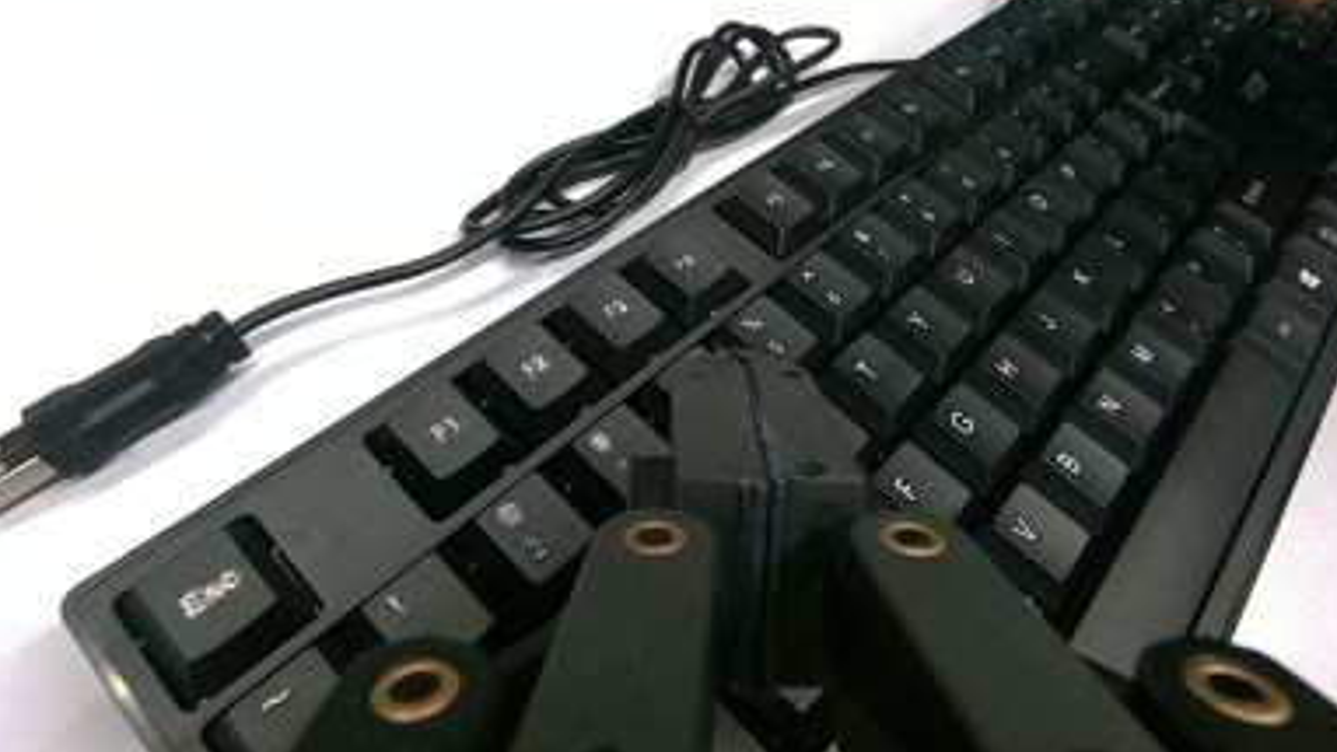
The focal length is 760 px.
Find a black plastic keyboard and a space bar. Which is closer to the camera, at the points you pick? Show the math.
Black plastic keyboard: pixel (1058, 250), depth ≈ 17.8 cm
Space bar: pixel (1156, 589), depth ≈ 12.7 cm
Compare the depths: 12.7 < 17.8
Answer: space bar
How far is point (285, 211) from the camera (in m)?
0.170
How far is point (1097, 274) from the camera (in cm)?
17.1
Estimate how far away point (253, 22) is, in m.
0.209
